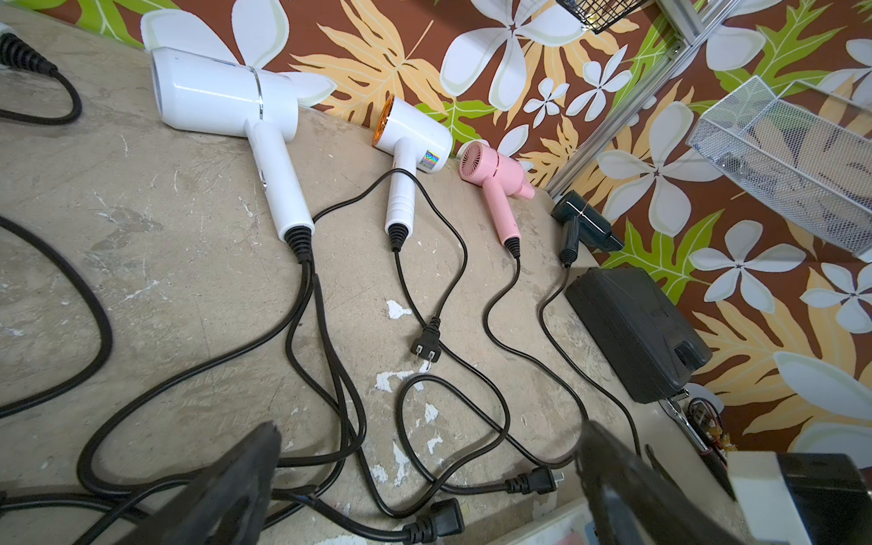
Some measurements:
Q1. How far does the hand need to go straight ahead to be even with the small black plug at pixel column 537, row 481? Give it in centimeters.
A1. 9.4

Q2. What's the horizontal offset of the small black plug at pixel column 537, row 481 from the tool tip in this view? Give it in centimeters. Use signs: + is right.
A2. +9.0

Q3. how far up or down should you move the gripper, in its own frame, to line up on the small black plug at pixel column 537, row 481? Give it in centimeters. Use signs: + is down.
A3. +18.3

